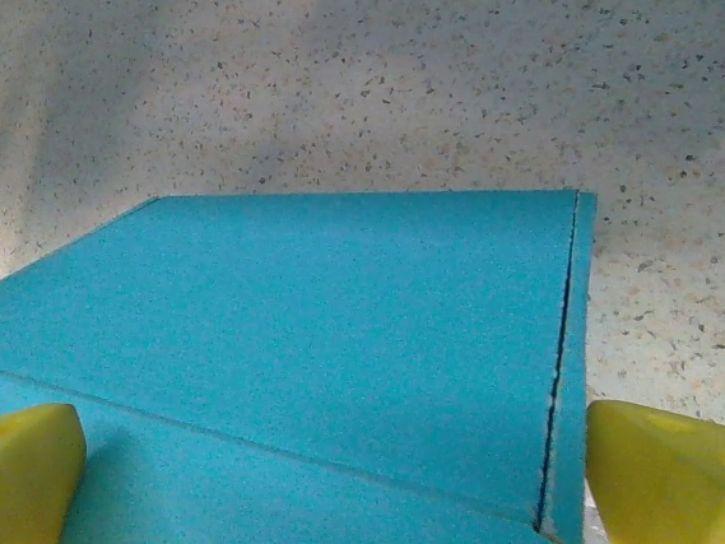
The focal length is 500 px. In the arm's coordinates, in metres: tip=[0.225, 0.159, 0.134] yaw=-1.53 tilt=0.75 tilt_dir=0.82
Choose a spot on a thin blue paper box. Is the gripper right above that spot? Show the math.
Thin blue paper box: at (287, 368)
Going straight down, the gripper lands at: (329, 428)
Offset right in the picture ≈ -0.013 m
Offset up in the picture ≈ 0.009 m
Picture right, in the arm's axes = (cos(yaw), sin(yaw)) = (cos(-1.53), sin(-1.53)) = (0.041, -0.999)
Picture up, in the arm's axes = (-sin(yaw), cos(yaw)) = (0.999, 0.041)
Move = offset right · picture right + offset up · picture up = -0.013 · (0.041, -0.999) + 0.009 · (0.999, 0.041) = (0.008, 0.013) m
New position = tip + move = (0.225, 0.159) + (0.008, 0.013) = (0.233, 0.172) m
Distance to move = √(0.008² + 0.013²) = 0.015 m
Lined up (within 0.02 m)? 0.015 < 0.02, so yes
